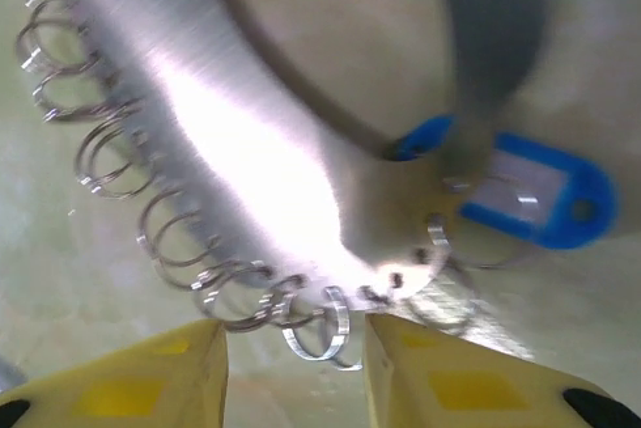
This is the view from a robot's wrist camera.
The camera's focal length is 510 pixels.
Input: Tell me the distance between the camera and the blue-tagged key. (in inches) Return JSON.
Output: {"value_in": 4.6}
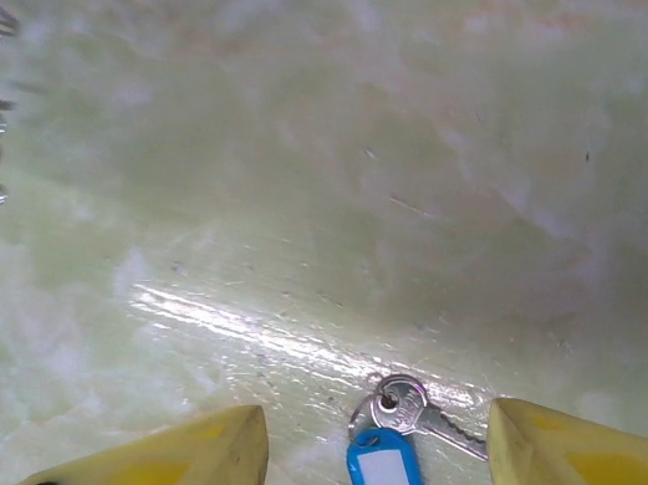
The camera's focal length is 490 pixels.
Input: Tell me the distance between the camera and the silver key at 402,406. (in inches) Return JSON.
Output: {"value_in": 6.0}
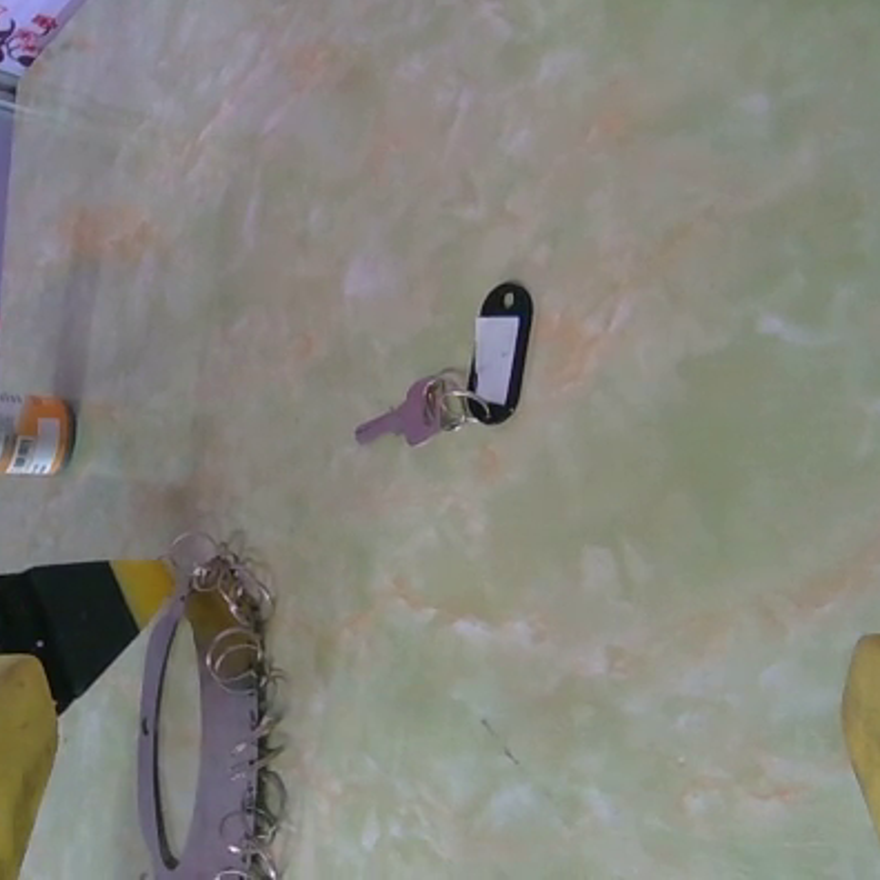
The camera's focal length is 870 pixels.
Input: Tell me the distance between the camera and the silver key. (in inches) Return JSON.
Output: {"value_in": 12.9}
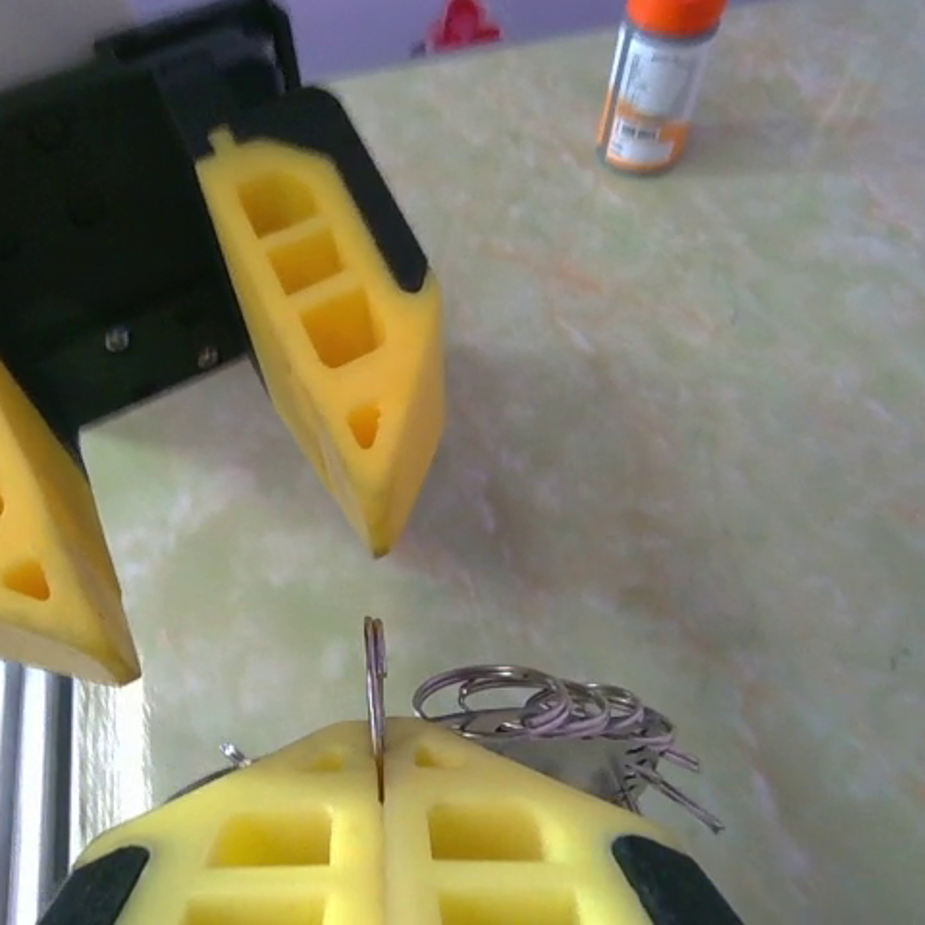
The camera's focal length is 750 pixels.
Input: Tell me the distance between the camera and the orange-capped vial at 665,37. (in inches) Return JSON.
Output: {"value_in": 15.9}
